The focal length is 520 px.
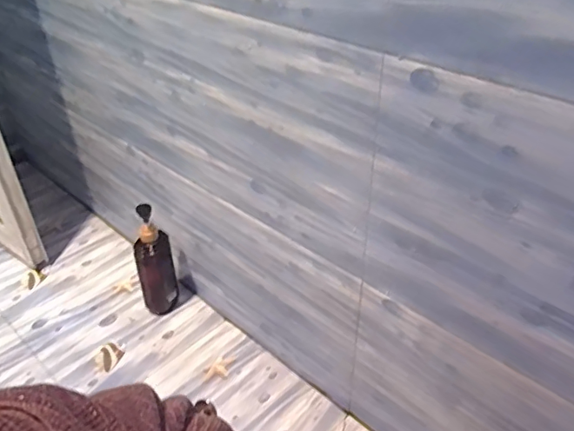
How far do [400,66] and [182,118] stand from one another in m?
0.42

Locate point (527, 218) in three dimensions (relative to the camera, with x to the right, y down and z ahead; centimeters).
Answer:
(21.7, 0.3, 46.9)

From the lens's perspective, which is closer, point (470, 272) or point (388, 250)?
point (470, 272)

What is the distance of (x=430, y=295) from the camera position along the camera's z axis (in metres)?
0.60

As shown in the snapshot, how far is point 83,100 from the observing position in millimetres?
1052

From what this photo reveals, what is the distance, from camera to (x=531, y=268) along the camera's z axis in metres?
0.49

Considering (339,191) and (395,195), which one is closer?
(395,195)

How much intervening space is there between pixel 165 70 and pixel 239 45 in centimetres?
19.0

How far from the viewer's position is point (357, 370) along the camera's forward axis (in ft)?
2.55

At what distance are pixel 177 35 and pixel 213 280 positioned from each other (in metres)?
0.47

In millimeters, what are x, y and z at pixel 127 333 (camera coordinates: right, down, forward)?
(-303, 223, 986)

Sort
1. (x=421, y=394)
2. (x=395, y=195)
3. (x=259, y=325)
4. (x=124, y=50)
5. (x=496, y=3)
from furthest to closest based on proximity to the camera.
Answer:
(x=259, y=325), (x=124, y=50), (x=421, y=394), (x=395, y=195), (x=496, y=3)

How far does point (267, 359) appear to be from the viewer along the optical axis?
0.94m

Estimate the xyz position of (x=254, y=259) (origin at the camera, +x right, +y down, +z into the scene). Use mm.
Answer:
(-53, 72, 850)

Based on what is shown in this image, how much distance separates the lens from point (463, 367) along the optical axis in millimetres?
620

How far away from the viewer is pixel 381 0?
47.8 cm

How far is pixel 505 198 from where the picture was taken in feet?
1.56

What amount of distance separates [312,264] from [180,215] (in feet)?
1.09

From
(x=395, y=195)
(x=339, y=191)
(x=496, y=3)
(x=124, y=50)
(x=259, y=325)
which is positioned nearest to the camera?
(x=496, y=3)

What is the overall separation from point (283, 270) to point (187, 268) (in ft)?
1.14

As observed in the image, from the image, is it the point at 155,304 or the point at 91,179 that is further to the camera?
the point at 91,179

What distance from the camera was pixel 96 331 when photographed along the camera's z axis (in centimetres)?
99.0

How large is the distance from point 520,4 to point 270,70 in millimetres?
304
